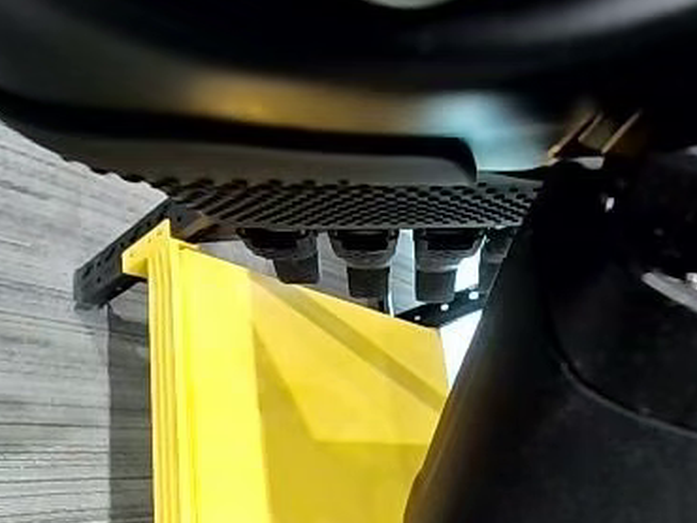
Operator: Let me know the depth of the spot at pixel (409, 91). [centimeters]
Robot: 5.4cm
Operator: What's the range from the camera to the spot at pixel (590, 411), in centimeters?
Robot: 5.9cm
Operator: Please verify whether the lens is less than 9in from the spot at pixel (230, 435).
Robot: No
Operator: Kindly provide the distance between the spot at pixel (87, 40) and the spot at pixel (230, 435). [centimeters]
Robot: 51.7cm
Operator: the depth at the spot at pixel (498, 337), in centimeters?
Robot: 6.6cm
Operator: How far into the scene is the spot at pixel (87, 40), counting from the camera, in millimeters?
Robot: 54mm
